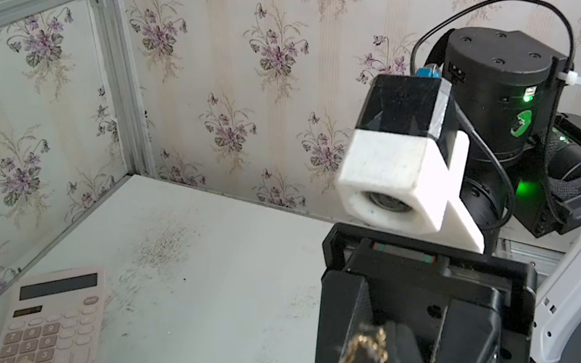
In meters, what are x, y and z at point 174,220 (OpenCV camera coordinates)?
(-0.208, 0.061, 0.892)

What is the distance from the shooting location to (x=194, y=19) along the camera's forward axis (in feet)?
2.62

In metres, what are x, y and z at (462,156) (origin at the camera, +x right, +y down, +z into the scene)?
(0.073, -0.010, 0.167)

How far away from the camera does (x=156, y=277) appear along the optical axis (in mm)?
799

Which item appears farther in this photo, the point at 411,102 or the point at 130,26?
the point at 130,26

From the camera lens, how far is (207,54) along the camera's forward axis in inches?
32.69

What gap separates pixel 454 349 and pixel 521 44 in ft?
0.52

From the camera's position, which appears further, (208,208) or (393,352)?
(208,208)

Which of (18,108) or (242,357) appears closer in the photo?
(242,357)

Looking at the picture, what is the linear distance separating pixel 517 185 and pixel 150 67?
808 millimetres

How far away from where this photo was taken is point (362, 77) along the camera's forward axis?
29.03 inches

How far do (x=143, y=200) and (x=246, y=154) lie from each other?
0.21 metres

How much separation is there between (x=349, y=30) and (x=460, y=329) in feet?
1.98

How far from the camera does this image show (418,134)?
140 mm

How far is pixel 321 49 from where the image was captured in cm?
73.6

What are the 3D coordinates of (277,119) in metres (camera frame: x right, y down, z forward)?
(-0.022, -0.120, 0.859)

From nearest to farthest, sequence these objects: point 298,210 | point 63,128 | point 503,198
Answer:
point 503,198, point 63,128, point 298,210

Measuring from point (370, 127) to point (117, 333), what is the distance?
2.214 feet

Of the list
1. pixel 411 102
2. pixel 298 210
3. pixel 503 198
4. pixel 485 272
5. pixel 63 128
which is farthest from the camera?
pixel 298 210

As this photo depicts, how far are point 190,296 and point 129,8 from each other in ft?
1.64

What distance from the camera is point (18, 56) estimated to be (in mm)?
737

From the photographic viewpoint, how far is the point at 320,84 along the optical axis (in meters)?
0.78

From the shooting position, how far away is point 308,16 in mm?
710
